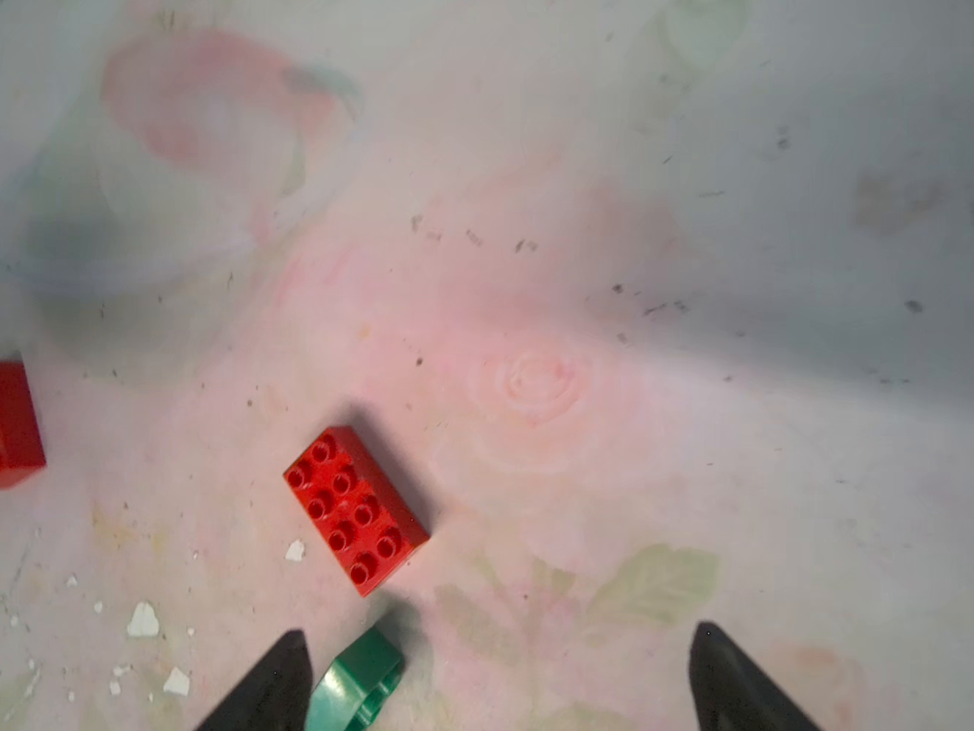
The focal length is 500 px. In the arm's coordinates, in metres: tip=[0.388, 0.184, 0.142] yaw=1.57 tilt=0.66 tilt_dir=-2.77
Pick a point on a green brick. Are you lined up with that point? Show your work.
Green brick: at (353, 709)
Spot straight below the gripper: (568, 536)
Gap right in the image ≈ -0.084 m
Gap up in the image ≈ -0.062 m
Image right, in the arm's axes = (cos(yaw), sin(yaw)) = (cos(1.57), sin(1.57)) = (0.001, 1.000)
Image up, in the arm's axes = (-sin(yaw), cos(yaw)) = (-1.000, 0.001)
Move = gap right * image right + gap up * image up = -0.084 * (0.001, 1.000) + (-0.062) * (-1.000, 0.001) = (0.062, -0.084) m
Target = tip + move = (0.388, 0.184) + (0.062, -0.084) = (0.450, 0.100) m
Distance to move = sqrt(0.062^2 + (-0.084)^2) = 0.104 m
Lined up (within 0.02 m)? 0.104 >= 0.02, so no
